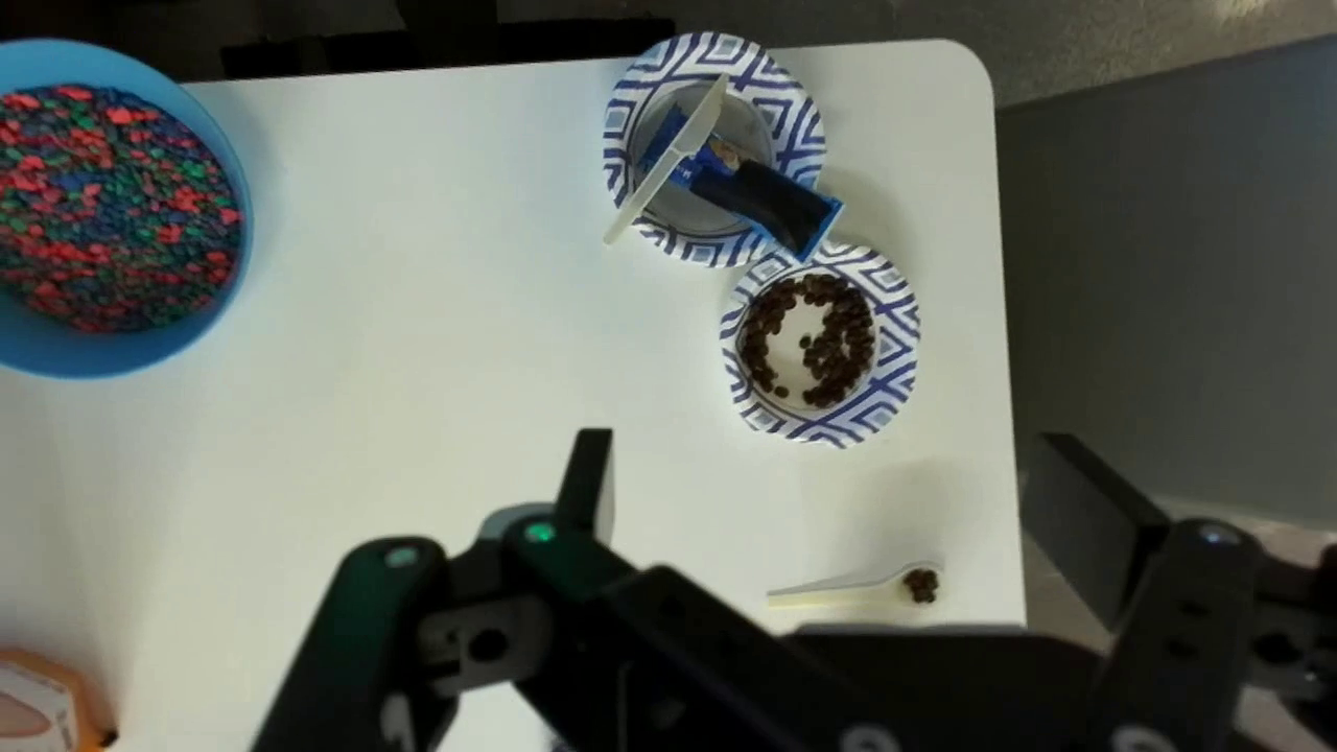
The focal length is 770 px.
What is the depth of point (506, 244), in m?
0.500
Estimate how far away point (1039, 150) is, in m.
0.917
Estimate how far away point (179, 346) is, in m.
0.427
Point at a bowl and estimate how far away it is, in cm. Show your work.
Location: (115, 354)
Opposite edges: (126, 56), (126, 373)
Span in the image = 373 - 56 = 317 px
Physical span ≈ 17.2 cm
Depth = focal length × physical span / span in the image = 770 × 17.2 / 317 = 41.8 cm
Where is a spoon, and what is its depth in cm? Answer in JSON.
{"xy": [847, 595], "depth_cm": 57.7}
